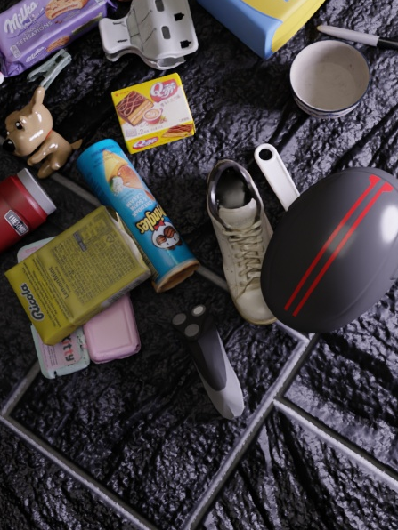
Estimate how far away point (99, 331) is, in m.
1.14
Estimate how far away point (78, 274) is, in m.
1.10
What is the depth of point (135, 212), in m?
1.13
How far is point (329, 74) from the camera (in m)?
1.17
